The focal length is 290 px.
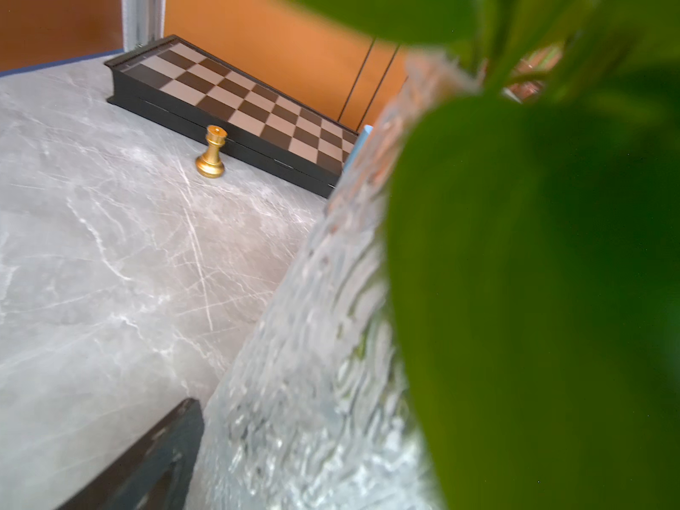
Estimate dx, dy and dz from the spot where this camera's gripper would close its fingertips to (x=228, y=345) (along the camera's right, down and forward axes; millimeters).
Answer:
(-79, 11, 108)

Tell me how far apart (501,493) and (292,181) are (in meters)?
0.340

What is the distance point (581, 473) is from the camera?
3.15 inches

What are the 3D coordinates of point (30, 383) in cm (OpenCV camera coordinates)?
(-15.9, 6.2, 14.7)

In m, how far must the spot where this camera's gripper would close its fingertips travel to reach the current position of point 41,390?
0.163

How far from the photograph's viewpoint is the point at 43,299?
0.561 feet

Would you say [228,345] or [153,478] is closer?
[153,478]

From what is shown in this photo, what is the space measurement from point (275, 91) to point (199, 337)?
0.371m

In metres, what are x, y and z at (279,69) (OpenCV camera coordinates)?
(-0.104, -0.295, 0.479)

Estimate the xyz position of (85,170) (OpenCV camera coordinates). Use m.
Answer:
(-0.216, -0.067, 0.239)

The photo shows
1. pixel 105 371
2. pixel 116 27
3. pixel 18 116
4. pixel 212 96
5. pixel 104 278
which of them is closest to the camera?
pixel 105 371

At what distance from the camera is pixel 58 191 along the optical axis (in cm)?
21.7

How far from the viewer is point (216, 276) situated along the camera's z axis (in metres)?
0.234

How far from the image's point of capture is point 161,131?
1.027 feet

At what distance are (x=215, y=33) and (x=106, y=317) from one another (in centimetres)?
46.7

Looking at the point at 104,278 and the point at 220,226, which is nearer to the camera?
the point at 104,278

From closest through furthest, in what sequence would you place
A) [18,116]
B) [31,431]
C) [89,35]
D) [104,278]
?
[31,431] < [104,278] < [18,116] < [89,35]

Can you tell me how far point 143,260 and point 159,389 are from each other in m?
0.093

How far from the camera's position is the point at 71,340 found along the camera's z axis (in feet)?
0.541

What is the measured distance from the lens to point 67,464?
136 millimetres

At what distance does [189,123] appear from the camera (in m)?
0.316

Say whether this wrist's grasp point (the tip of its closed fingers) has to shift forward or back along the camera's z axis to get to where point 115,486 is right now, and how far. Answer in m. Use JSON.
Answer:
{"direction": "back", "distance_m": 0.035}

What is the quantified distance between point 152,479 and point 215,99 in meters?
0.360

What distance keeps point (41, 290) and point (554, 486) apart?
0.843 ft

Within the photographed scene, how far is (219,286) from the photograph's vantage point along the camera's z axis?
9.01 inches

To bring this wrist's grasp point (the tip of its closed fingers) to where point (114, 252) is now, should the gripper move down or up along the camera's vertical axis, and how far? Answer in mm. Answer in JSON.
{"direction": "up", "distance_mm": 51}
